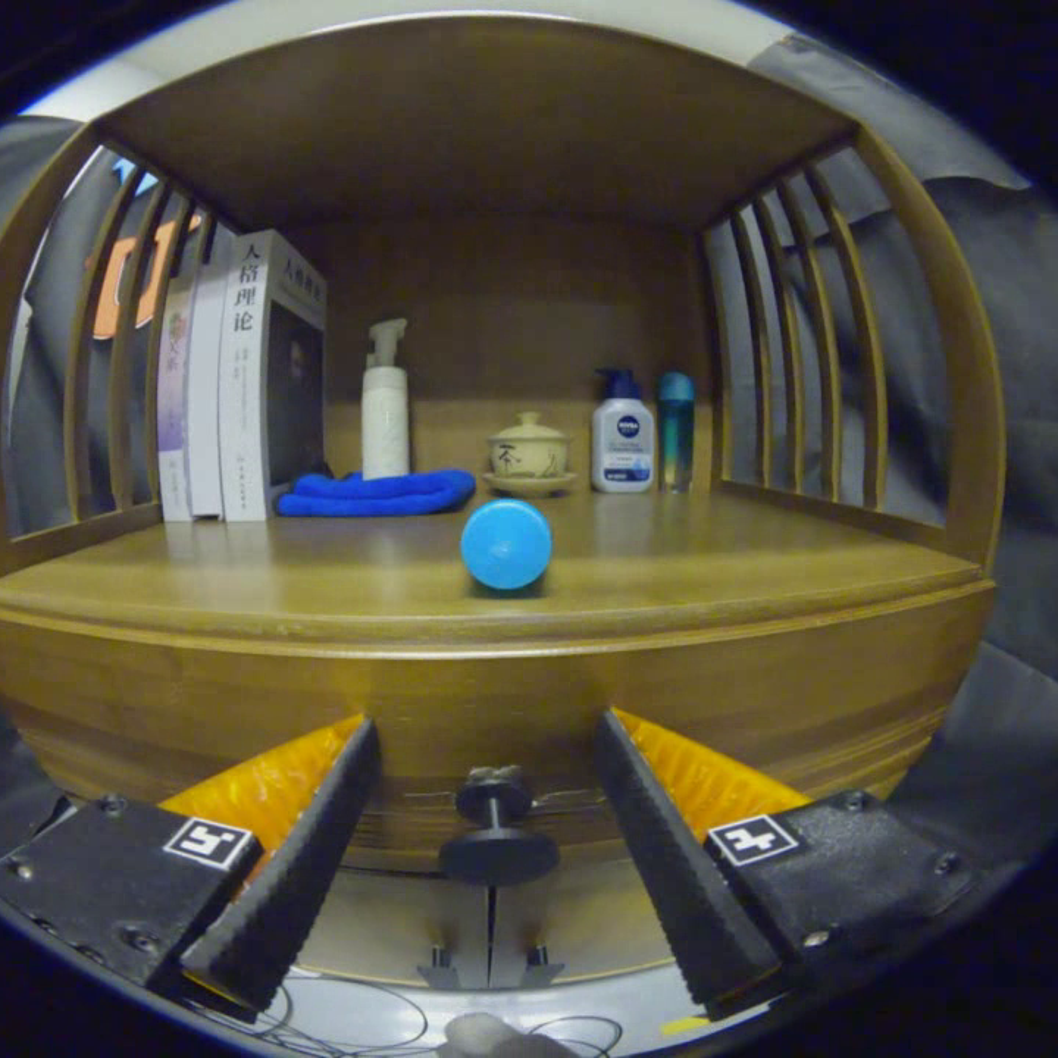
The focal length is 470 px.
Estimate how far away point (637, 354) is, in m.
0.469
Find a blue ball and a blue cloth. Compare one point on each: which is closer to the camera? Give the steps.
Blue ball: pixel (506, 531), depth ≈ 16.2 cm
Blue cloth: pixel (420, 494), depth ≈ 33.7 cm
Compare the depths: 16.2 < 33.7
Closer: blue ball
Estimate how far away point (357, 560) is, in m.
0.209
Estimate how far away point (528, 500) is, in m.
0.407
